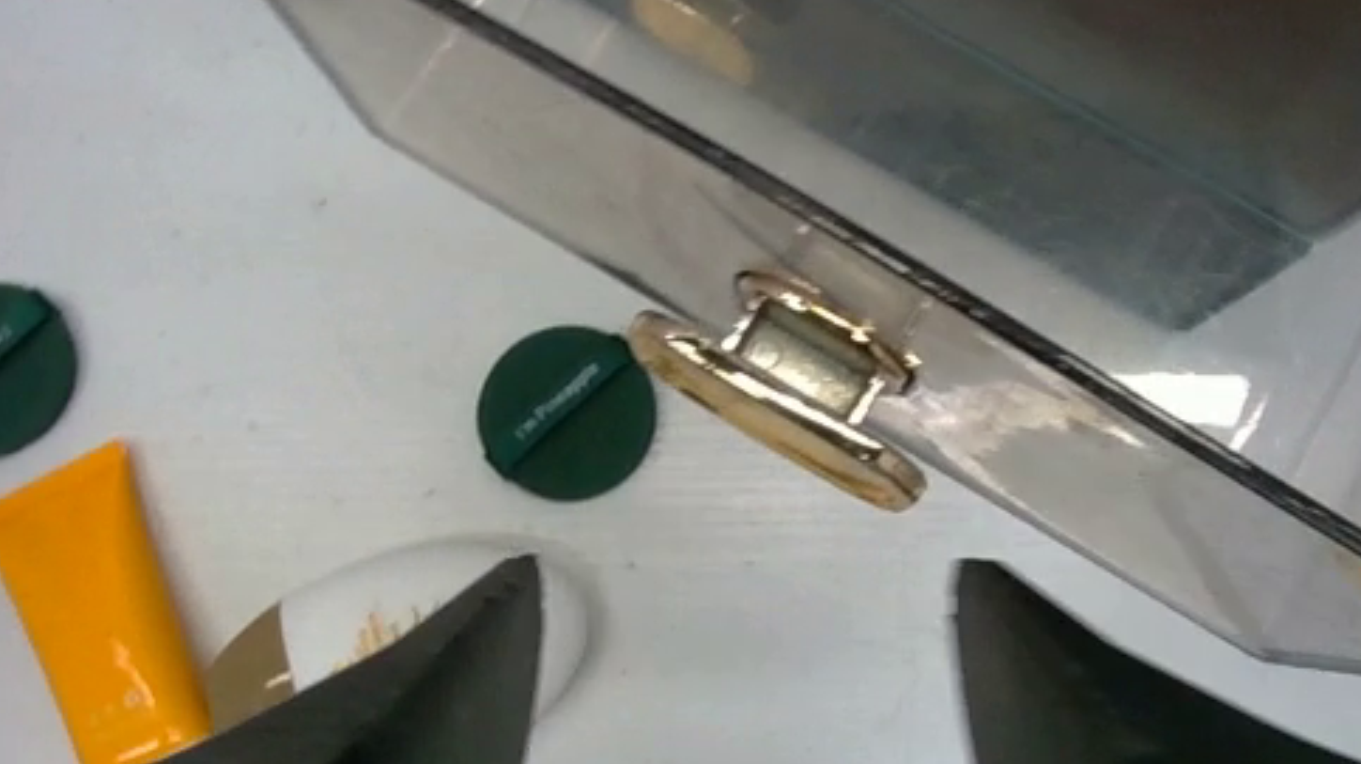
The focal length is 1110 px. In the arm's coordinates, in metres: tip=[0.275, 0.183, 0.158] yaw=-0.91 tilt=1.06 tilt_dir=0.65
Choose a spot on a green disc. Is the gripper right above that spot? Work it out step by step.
Green disc: pixel (567, 410)
Spot straight below the gripper: (739, 632)
Gap right in the image ~ -0.048 m
Gap up in the image ~ 0.062 m
Image right, in the arm's axes = (cos(yaw), sin(yaw)) = (cos(-0.91), sin(-0.91)) = (0.614, -0.790)
Image up, in the arm's axes = (-sin(yaw), cos(yaw)) = (0.790, 0.614)
Move = gap right * image right + gap up * image up = -0.048 * (0.614, -0.790) + 0.062 * (0.790, 0.614) = (0.020, 0.076) m
New position = tip + move = (0.275, 0.183) + (0.020, 0.076) = (0.295, 0.259) m
Distance to move = sqrt(0.020**2 + 0.076**2) = 0.079 m
Lined up (within 0.02 m)? 0.079 >= 0.02, so no
